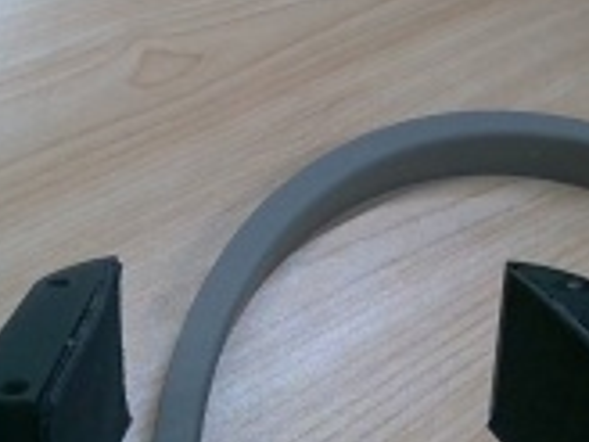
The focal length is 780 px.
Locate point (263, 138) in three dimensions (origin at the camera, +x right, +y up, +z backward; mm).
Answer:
(-8, 20, -191)

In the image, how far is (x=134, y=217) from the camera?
0.545 feet

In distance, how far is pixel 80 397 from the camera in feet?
0.256

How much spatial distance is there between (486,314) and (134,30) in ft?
0.364

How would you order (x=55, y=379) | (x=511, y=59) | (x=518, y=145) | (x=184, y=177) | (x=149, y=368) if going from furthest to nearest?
(x=511, y=59) → (x=518, y=145) → (x=184, y=177) → (x=149, y=368) → (x=55, y=379)

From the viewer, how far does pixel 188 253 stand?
0.541 feet

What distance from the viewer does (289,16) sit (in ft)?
0.724

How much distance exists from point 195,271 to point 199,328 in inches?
0.92

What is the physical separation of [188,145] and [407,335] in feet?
0.217

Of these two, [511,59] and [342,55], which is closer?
[342,55]

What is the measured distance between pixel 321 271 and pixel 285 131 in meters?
0.041

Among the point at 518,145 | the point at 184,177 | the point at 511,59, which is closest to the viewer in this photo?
the point at 184,177

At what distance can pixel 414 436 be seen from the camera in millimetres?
155

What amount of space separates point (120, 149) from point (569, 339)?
4.60 inches

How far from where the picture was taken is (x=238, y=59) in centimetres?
20.4

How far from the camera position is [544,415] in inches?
3.62

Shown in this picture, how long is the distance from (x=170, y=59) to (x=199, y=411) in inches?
3.91

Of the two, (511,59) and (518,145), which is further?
(511,59)

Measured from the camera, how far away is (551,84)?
0.237 m

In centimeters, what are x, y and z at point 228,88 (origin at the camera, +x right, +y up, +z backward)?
(-1.7, 3.3, -19.7)

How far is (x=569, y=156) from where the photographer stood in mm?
205

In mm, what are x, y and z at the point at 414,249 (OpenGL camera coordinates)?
(28, -7, -184)
